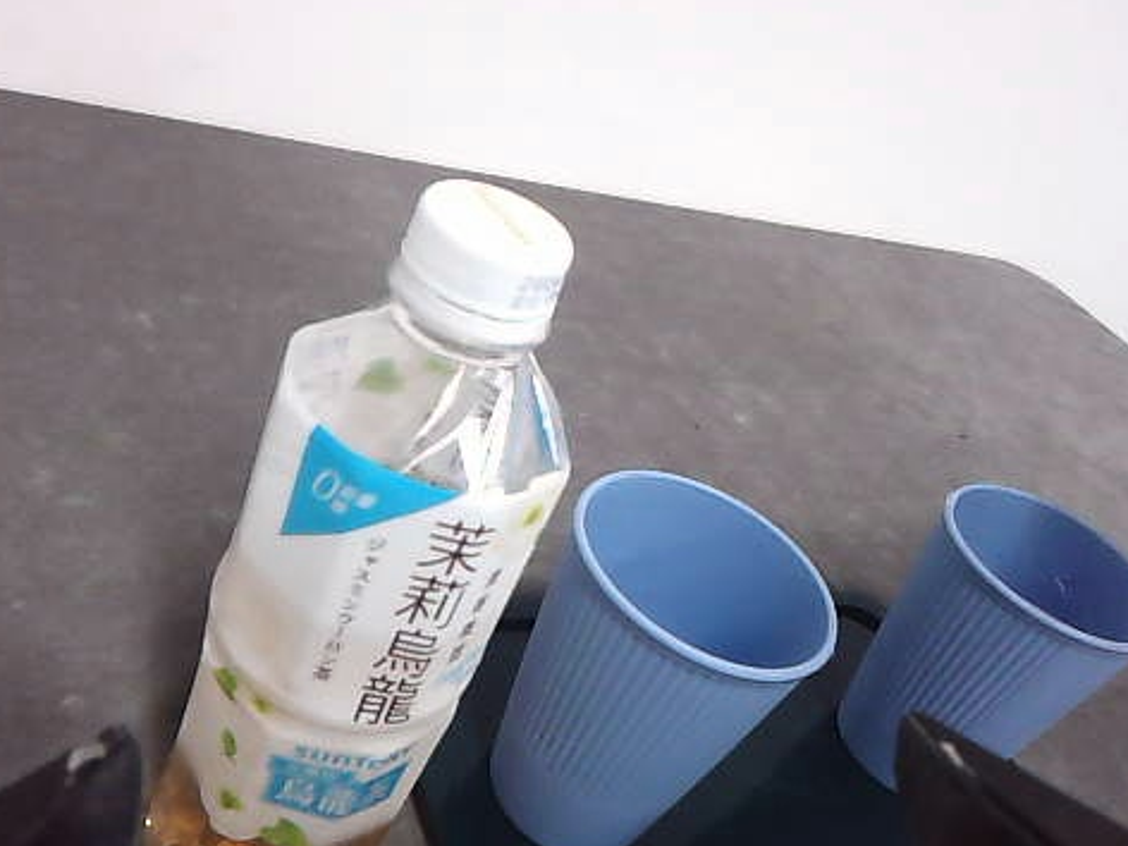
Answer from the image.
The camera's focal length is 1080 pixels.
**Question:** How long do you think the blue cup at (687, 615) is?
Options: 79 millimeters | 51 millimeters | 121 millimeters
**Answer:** 121 millimeters

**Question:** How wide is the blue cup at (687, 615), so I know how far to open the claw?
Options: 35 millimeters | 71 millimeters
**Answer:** 71 millimeters

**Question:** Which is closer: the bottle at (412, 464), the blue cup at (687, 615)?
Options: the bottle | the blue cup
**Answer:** the bottle

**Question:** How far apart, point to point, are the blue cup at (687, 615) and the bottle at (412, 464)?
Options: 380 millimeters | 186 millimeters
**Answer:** 186 millimeters

